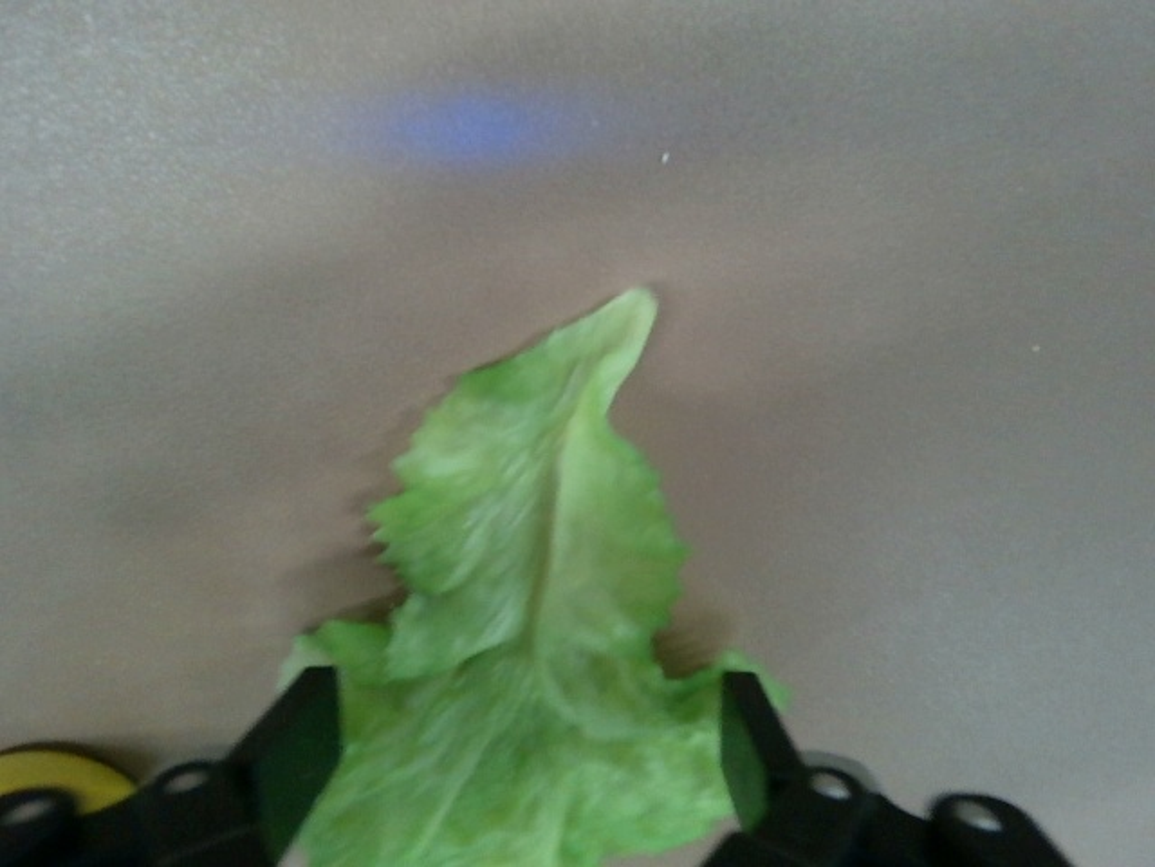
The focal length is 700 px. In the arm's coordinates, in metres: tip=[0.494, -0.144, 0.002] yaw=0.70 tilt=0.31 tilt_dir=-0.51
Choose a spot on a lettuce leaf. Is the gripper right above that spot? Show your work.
Lettuce leaf: at (524, 736)
Spot straight below the gripper: (535, 691)
Error right in the image ≈ -0.004 m
Error up in the image ≈ 0.000 m
Image right, in the arm's axes = (cos(yaw), sin(yaw)) = (cos(0.70), sin(0.70)) = (0.765, 0.644)
Image up, in the arm's axes = (-sin(yaw), cos(yaw)) = (-0.644, 0.765)
Move = error right × image right + error up × image up = -0.004 × (0.765, 0.644) + 0.000 × (-0.644, 0.765) = (-0.003, -0.003) m
Goal = tip + move = (0.494, -0.144) + (-0.003, -0.003) = (0.491, -0.147) m
Length of the move = √((-0.003)² + (-0.003)²) = 0.004 m
Lined up (within 0.02 m)? 0.004 < 0.02, so yes
